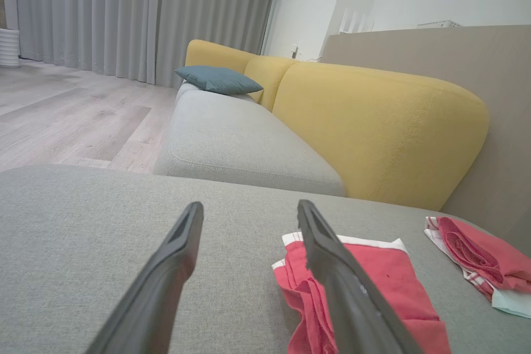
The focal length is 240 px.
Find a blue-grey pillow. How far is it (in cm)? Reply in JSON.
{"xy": [219, 80], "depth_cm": 158.7}
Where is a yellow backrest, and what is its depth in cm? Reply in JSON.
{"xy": [394, 126], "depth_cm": 65.1}
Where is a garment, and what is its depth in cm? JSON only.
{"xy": [380, 256], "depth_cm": 24.3}
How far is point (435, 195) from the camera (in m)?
0.721
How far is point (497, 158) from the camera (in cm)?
66.3
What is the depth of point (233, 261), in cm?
27.2
